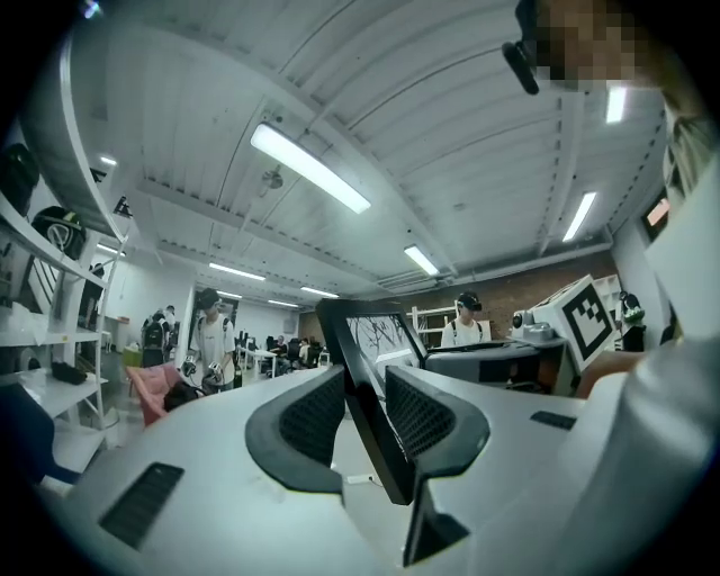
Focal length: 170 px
relative depth the surface at (204,257) wrt the surface at (260,210) ... 0.95 m
the surface at (500,285) depth from viewpoint ... 3.13 m
additional distance the surface at (239,212) beyond the surface at (233,174) ... 0.58 m
estimated 3D distance, the surface at (233,174) to the surface at (204,257) ... 2.69 m
real distance the surface at (232,309) to the surface at (239,212) ... 3.94 m
line length the surface at (500,285) to the surface at (315,218) ... 3.93 m
viewer distance to the surface at (232,309) ... 4.62 m
